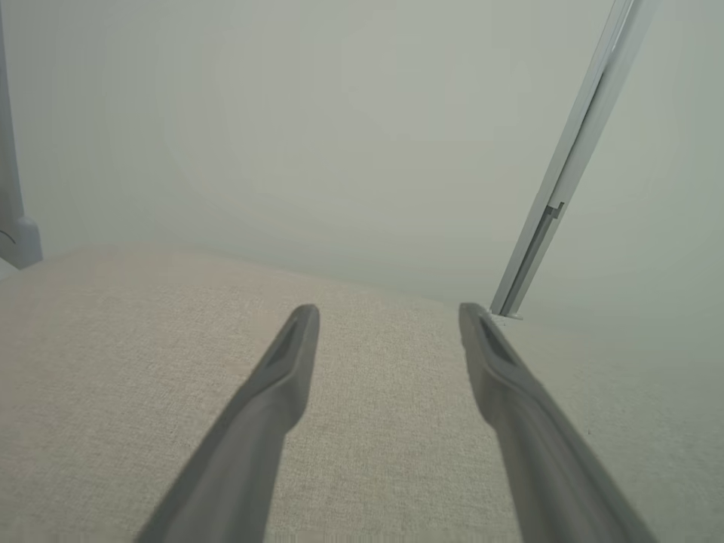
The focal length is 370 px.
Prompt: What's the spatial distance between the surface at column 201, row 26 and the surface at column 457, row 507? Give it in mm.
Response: 733 millimetres

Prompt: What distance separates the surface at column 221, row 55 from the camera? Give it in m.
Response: 0.628 metres

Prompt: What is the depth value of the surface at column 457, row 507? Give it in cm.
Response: 21.5 centimetres

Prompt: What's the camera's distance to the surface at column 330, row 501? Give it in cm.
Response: 20.9 centimetres

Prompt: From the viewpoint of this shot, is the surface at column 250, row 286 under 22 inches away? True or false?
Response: true

